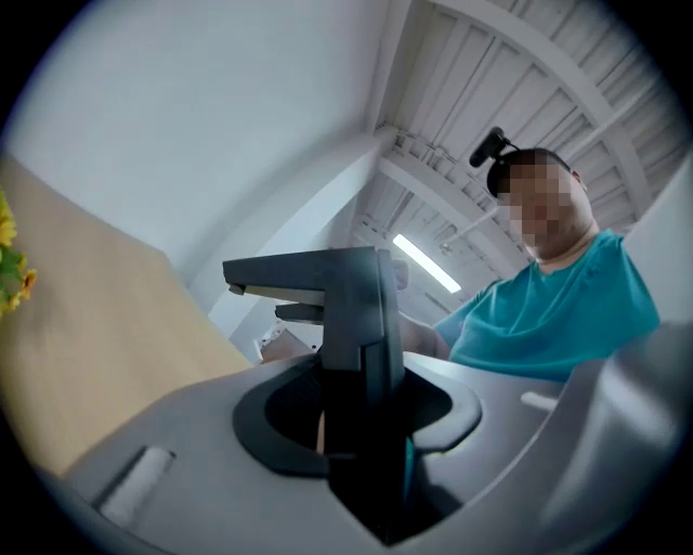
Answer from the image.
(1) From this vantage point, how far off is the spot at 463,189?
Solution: It's about 146.4 cm away.
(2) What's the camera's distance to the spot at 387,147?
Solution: Looks like 144.9 cm.
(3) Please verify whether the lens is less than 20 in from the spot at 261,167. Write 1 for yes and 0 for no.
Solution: 0
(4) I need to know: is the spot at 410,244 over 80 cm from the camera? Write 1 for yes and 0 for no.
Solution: 1
